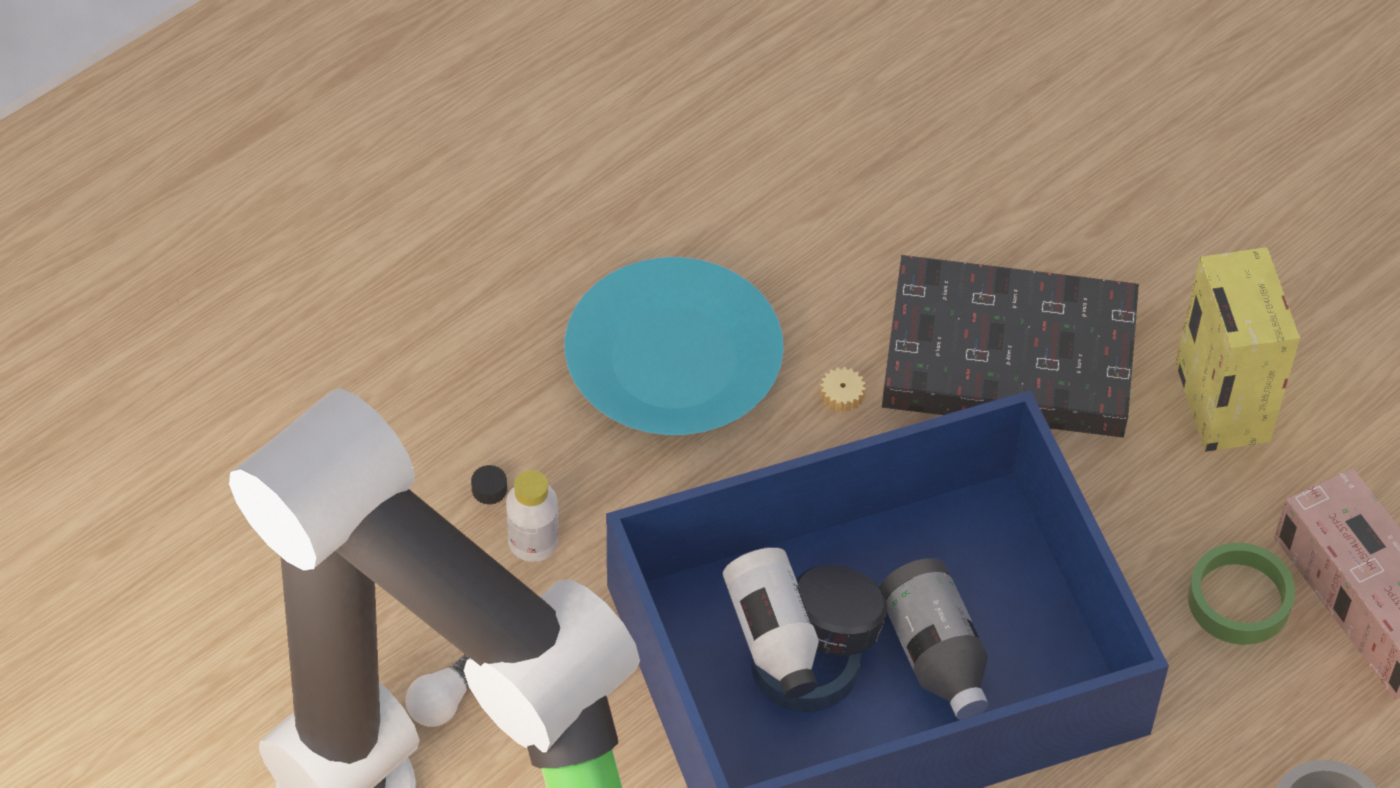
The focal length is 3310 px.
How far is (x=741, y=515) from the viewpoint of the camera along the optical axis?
9.637 ft

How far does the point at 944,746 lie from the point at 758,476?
0.981 feet

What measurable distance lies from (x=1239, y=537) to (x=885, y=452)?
13.56 inches

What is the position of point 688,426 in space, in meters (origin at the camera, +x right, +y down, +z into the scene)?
(-0.011, 0.030, 3.049)

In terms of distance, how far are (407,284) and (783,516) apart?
45.8 centimetres

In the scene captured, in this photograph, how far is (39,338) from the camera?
10.226 feet

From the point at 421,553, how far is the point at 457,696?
0.490 m

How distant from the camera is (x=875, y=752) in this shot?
9.003 feet

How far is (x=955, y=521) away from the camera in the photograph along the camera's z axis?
9.889 ft

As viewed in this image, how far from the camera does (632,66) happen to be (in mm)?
3320

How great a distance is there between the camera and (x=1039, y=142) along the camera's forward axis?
3273 mm

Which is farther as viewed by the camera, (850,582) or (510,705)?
(850,582)

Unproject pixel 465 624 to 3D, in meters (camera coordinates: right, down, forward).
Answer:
(-0.173, 0.170, 2.438)

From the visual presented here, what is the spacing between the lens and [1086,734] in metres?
2.849

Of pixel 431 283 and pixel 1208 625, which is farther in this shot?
pixel 431 283

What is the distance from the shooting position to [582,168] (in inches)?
127.75

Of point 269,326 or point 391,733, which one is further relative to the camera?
point 269,326
